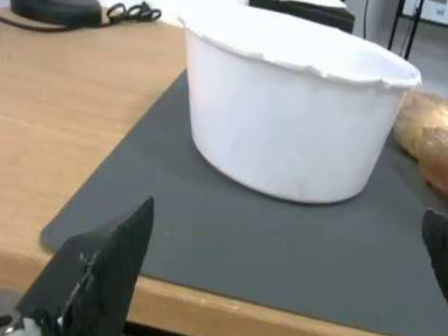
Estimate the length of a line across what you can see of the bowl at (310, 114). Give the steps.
Physical size ≈ 18.4 cm
Edge pixels: (186, 78), (387, 137)
Apparent size = √((387 - 186)² + (137 - 78)²) = 209 px
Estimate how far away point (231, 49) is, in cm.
25.6
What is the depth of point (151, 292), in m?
0.22
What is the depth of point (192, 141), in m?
0.36
